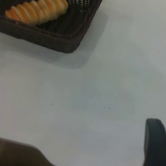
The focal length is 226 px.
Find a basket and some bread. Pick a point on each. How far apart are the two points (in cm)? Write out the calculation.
Basket: at (64, 38), depth ≈ 45.8 cm
Bread: at (36, 9), depth ≈ 52.3 cm
Difference in the image plane ≈ 10.7 cm
Depth difference = 52.3 - 45.8 = 6.5 cm
Total distance = sqrt(difference in the image plane^2 + depth difference^2) = sqrt(10.7^2 + 6.5^2) = 12.5 cm
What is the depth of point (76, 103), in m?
0.47
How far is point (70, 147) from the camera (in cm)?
41.9
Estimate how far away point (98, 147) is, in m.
0.42
